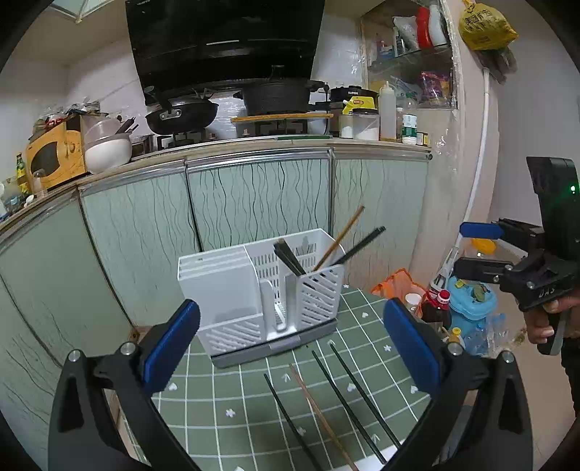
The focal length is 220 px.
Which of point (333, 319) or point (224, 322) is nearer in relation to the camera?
point (224, 322)

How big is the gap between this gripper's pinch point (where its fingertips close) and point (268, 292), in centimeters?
17.5

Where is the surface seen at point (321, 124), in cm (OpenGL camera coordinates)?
(17.1, 64.1, -110.2)

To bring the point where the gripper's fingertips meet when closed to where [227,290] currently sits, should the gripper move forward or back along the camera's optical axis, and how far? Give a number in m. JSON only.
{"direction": "forward", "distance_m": 0.162}

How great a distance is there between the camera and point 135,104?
843mm

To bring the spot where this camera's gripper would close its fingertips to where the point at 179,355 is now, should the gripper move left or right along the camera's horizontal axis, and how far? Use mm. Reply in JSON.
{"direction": "left", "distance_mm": 49}

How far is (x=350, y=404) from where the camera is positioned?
0.867ft

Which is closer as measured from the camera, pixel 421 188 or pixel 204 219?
pixel 204 219

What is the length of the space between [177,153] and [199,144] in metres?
0.103

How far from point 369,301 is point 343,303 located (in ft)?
0.204

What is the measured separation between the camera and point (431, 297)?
65.4cm

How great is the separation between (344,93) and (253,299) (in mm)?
985

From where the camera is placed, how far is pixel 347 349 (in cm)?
36.3

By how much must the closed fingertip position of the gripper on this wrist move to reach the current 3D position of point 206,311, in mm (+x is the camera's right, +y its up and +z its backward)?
(-121, -68, -166)

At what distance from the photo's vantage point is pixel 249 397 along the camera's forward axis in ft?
0.921

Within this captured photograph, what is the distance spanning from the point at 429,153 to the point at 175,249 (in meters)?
1.025

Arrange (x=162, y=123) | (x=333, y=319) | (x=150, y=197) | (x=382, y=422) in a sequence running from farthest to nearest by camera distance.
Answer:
1. (x=162, y=123)
2. (x=150, y=197)
3. (x=333, y=319)
4. (x=382, y=422)

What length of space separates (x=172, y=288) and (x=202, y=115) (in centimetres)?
68.4

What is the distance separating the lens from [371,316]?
0.435 metres

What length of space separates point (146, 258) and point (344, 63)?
4.631ft

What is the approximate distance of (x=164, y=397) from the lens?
256 mm

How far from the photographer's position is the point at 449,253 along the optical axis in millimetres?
727

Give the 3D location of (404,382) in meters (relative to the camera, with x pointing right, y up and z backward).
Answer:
(0.192, -0.238, -0.283)

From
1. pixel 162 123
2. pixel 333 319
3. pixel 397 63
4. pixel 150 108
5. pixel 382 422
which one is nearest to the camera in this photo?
pixel 382 422

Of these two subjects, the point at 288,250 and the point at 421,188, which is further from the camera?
the point at 421,188

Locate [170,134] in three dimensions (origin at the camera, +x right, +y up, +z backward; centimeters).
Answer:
(-51.9, 46.2, -78.9)

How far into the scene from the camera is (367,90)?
0.825m
